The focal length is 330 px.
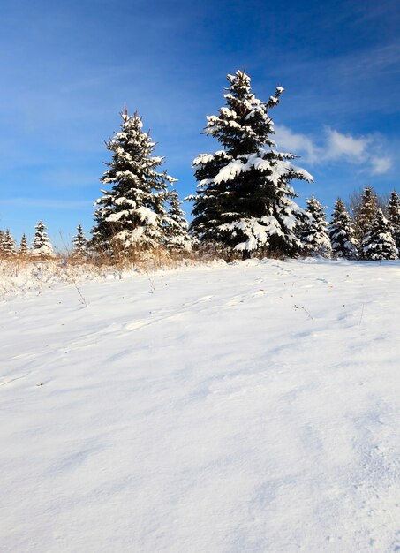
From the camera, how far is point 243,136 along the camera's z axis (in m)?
12.9

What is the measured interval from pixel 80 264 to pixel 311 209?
26092 millimetres

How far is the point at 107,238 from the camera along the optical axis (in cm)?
1412

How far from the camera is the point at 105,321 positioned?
15.4 ft

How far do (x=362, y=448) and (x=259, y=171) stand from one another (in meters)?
12.0

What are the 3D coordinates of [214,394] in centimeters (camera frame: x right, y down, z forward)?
(10, 85, 234)

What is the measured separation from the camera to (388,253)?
2636cm

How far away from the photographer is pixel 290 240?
12633mm

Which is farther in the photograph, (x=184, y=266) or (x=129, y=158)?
(x=129, y=158)

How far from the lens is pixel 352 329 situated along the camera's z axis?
3.48 meters

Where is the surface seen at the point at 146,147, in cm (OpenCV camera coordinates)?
(-242, -578, 1467)

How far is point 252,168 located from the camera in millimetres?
12375

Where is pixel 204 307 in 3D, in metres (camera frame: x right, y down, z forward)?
(0.07, 0.48, 4.95)

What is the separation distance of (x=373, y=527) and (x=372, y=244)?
2903 cm

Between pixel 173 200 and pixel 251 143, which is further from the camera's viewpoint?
pixel 173 200

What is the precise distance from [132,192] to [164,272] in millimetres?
5667

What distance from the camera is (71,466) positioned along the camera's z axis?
5.60 ft

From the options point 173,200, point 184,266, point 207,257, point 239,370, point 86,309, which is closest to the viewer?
point 239,370

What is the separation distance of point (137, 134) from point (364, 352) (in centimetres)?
1413

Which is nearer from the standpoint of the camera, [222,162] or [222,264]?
[222,264]

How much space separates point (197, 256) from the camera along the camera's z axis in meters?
12.8

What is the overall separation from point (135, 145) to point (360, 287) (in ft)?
38.8

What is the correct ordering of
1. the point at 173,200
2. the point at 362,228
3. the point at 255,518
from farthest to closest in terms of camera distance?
the point at 362,228, the point at 173,200, the point at 255,518
